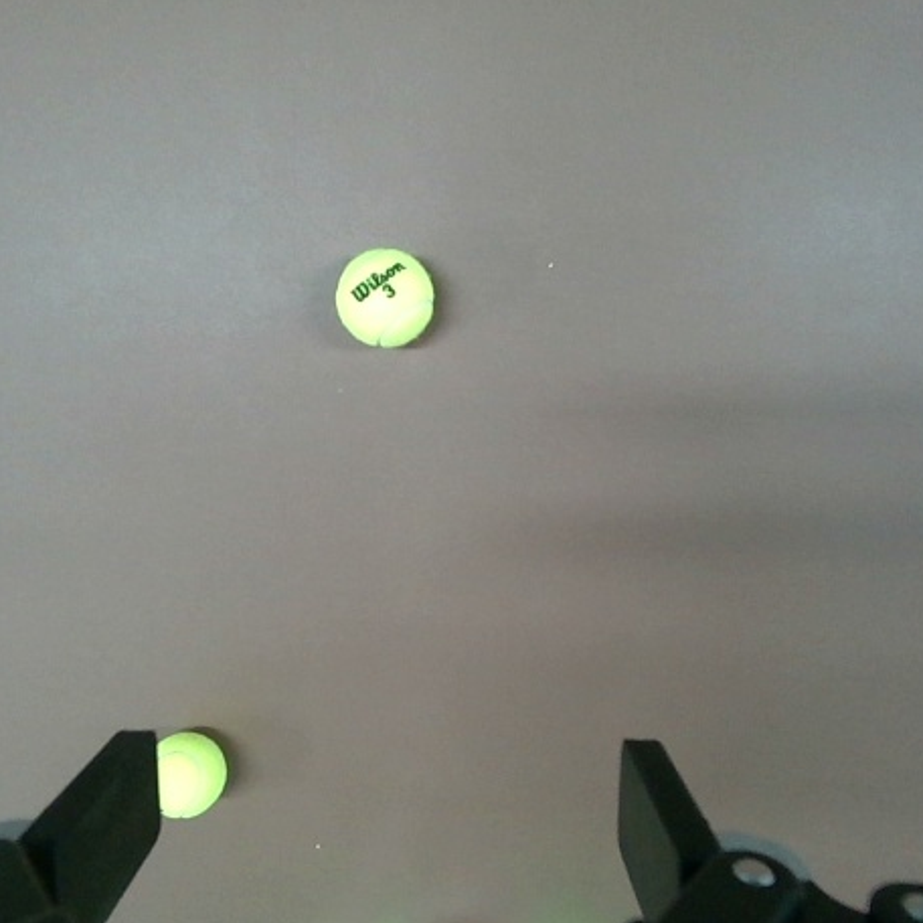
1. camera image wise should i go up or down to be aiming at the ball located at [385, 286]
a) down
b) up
b
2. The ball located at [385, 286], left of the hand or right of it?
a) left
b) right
a
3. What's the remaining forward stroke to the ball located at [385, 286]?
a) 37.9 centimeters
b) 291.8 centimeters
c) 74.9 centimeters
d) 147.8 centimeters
a
